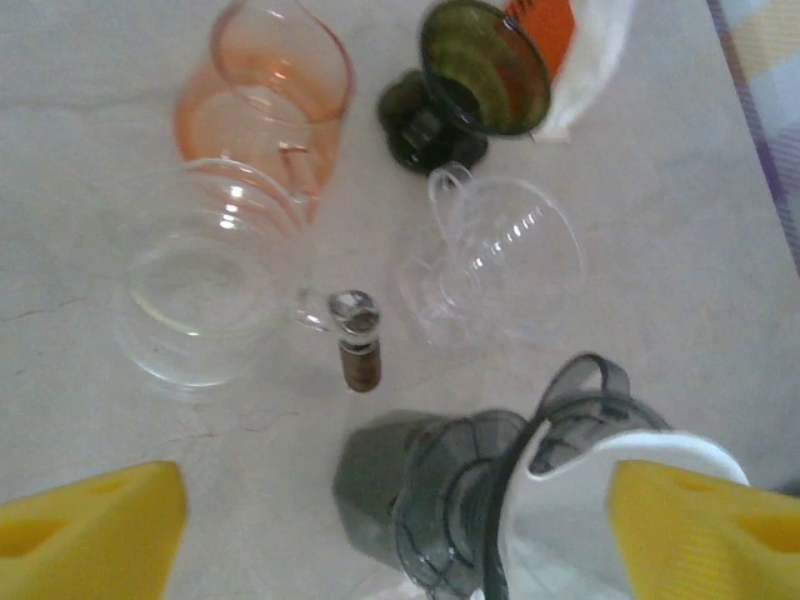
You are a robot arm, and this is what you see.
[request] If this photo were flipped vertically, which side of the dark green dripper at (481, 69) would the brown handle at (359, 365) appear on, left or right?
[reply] left
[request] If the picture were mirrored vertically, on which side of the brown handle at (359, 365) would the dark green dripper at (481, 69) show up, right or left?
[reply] right
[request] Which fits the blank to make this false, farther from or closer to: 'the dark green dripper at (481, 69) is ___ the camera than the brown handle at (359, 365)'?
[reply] closer to
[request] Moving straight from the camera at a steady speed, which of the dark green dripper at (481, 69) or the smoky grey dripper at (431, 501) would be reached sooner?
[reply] the smoky grey dripper
